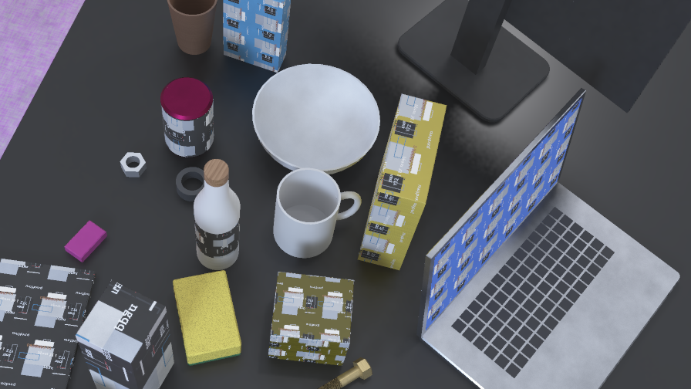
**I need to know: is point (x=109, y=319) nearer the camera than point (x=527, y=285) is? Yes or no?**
yes

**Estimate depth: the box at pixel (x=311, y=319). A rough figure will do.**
4 feet

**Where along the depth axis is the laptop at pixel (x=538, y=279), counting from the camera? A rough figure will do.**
4 feet

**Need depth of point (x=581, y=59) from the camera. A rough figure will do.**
4 feet

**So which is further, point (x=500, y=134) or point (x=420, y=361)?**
point (x=500, y=134)

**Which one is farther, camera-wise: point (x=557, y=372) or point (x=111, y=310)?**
point (x=557, y=372)

